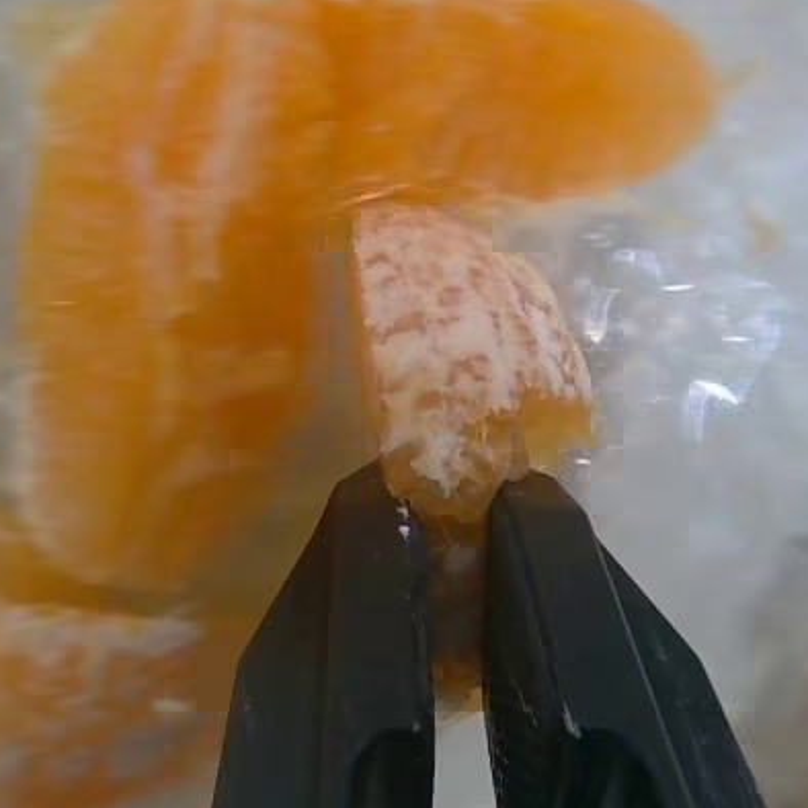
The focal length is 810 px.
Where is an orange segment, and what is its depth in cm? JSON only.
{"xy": [185, 148], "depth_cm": 7.9}
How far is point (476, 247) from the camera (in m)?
0.090
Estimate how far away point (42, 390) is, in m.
0.080
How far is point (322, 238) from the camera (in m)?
0.087
